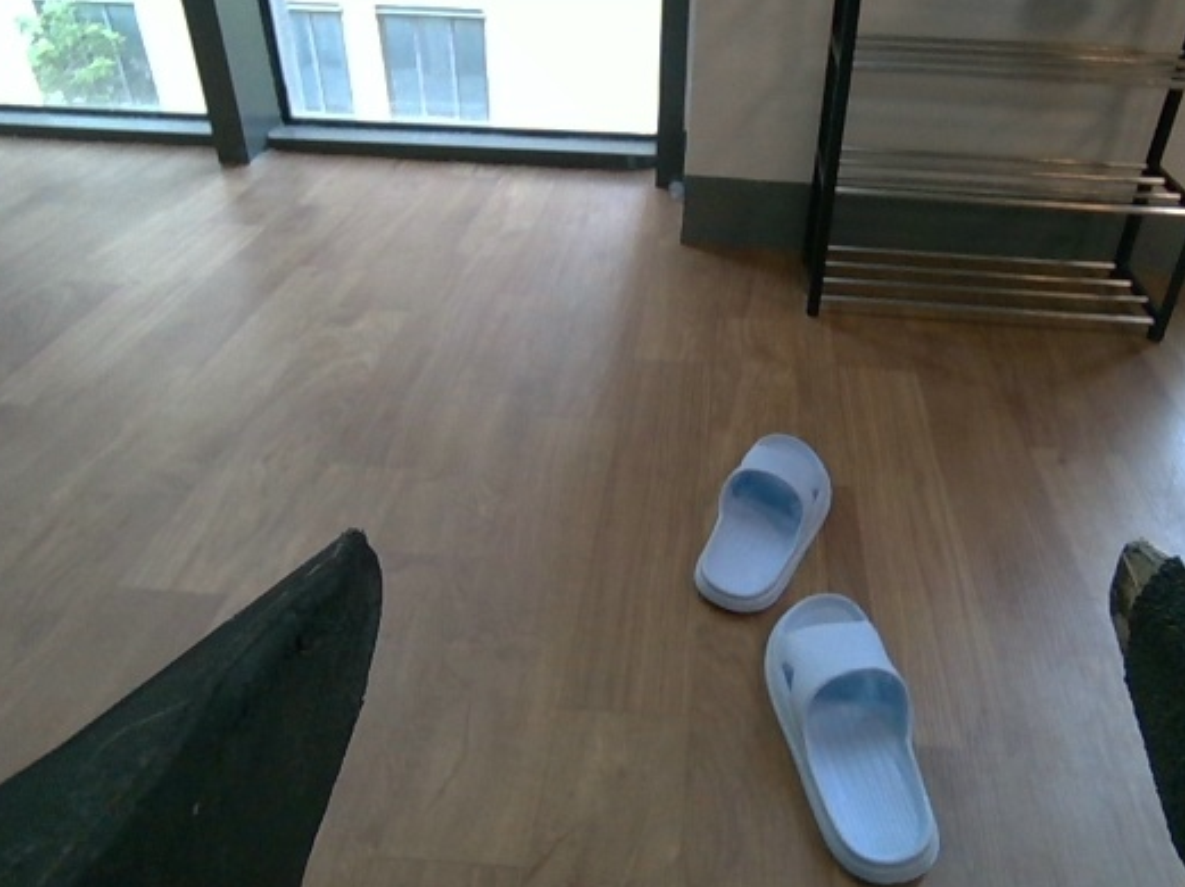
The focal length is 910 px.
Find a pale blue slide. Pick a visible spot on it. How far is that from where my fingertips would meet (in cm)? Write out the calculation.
Where the fingertips would meet: pixel (738, 562), depth ≈ 10.2 cm
Pale blue slide: pixel (838, 694), depth ≈ 67.8 cm
Ahead = object depth − fingertip depth = 67.8 − 10.2 = 57.6 cm
Right of the fingertips ≈ 12.5 cm
Down from the fingertips ≈ 22.1 cm
Distance = √(ahead² + right² + down²) = √(57.6² + 12.5² + 22.1²) = 62.9 cm
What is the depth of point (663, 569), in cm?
81.6
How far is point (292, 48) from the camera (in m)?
1.873
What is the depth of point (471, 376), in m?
1.090
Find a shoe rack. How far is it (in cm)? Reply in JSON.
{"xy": [844, 285], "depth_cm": 131.2}
